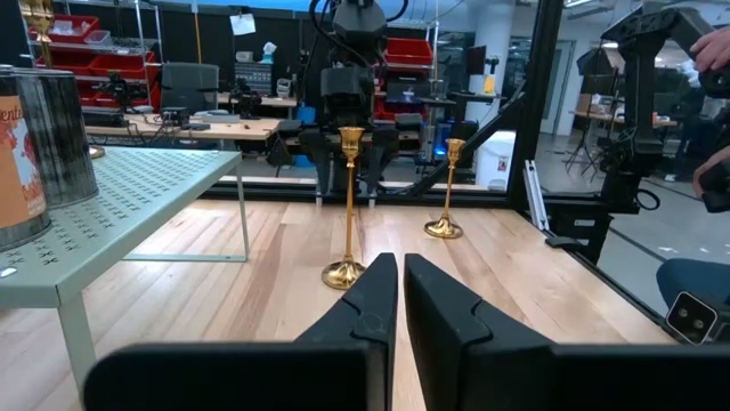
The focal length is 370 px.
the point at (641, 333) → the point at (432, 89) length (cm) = 326
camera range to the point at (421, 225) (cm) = 68
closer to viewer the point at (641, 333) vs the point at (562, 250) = point at (641, 333)
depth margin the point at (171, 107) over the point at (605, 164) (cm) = 147
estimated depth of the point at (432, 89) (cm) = 340
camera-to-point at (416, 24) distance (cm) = 348
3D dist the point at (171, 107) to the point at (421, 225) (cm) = 217
